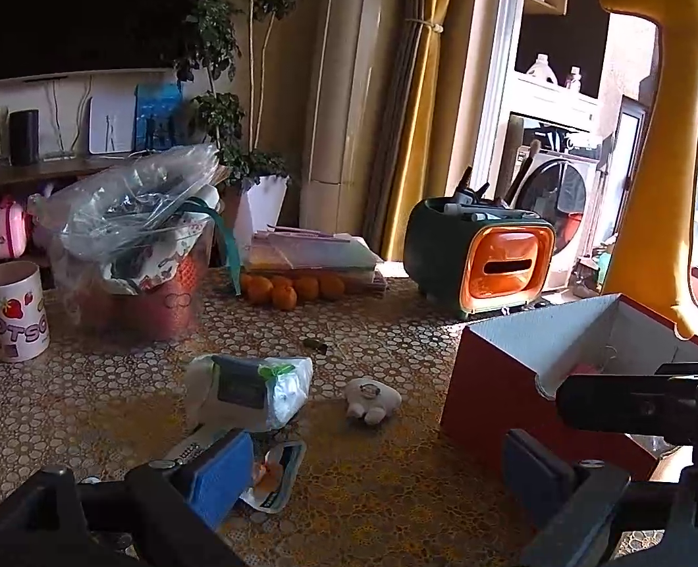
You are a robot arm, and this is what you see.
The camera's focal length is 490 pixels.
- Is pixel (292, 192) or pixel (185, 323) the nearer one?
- pixel (185, 323)
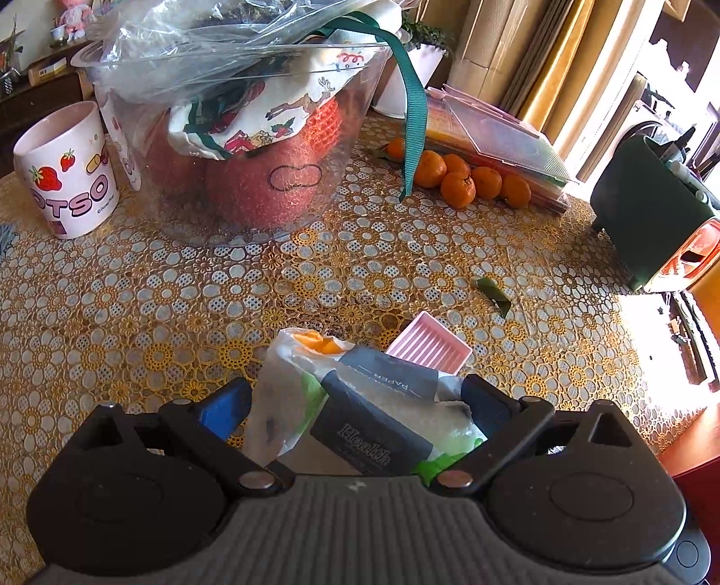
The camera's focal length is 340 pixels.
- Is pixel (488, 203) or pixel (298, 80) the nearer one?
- pixel (298, 80)
